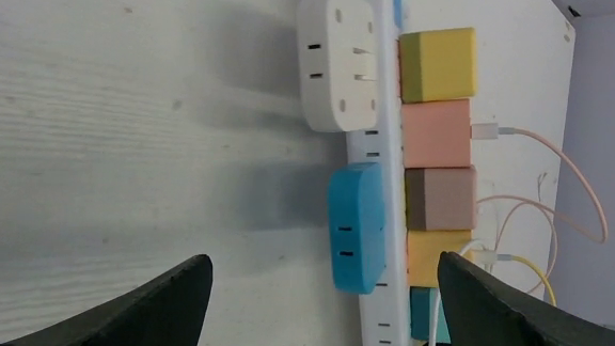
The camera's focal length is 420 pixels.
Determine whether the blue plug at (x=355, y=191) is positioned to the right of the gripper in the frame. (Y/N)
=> Y
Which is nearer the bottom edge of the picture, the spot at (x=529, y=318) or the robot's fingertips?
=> the spot at (x=529, y=318)
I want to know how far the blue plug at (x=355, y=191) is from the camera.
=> 20.6 cm
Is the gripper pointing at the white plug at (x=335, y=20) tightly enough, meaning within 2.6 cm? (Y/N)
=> N
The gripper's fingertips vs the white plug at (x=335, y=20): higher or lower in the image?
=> lower
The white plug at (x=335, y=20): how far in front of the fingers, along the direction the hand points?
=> 10.3 cm
